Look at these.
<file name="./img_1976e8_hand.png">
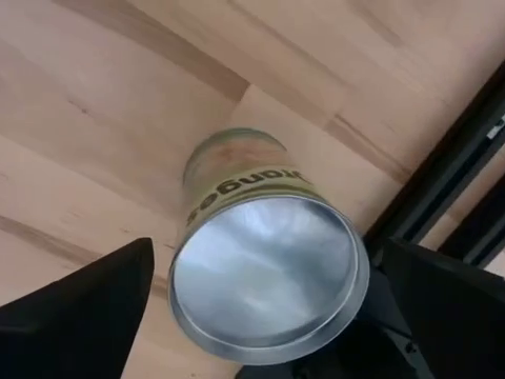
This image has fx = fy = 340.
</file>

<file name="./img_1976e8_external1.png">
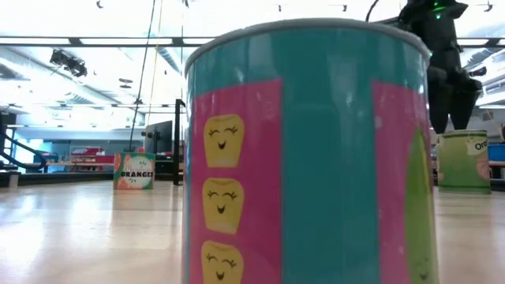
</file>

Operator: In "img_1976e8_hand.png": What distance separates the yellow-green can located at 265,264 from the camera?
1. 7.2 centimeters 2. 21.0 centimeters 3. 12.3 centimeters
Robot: 3
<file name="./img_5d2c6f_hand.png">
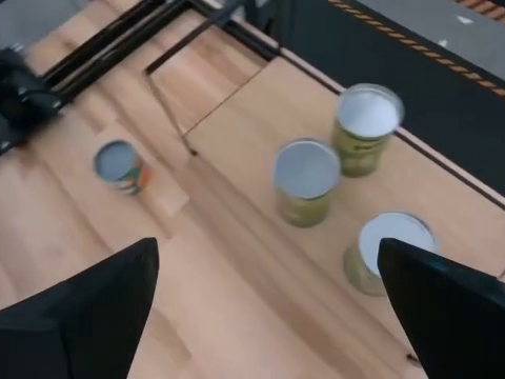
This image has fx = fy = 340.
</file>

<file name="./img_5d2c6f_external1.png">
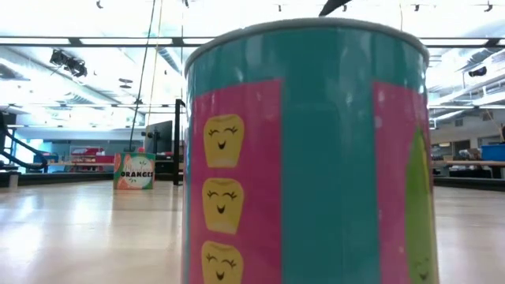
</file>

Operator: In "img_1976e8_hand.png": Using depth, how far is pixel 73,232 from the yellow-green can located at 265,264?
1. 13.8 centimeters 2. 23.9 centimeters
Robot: 1
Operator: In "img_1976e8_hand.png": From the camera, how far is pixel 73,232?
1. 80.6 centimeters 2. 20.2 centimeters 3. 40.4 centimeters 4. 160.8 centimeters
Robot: 2
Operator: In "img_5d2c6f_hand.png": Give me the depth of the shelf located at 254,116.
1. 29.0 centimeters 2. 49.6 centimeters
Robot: 2
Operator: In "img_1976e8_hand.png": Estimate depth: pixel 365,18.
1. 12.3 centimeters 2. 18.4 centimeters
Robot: 2
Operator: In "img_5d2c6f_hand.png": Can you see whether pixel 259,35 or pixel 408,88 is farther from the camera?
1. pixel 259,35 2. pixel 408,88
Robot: 2
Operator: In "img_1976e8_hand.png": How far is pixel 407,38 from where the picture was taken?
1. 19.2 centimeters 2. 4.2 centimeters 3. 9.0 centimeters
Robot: 1
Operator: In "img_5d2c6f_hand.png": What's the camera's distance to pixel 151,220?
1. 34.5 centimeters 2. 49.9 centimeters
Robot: 2
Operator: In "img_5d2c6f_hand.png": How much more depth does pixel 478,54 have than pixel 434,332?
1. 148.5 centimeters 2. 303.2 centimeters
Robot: 1
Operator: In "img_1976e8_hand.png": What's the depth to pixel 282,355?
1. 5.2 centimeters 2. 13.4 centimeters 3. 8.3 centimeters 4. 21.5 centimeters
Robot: 2
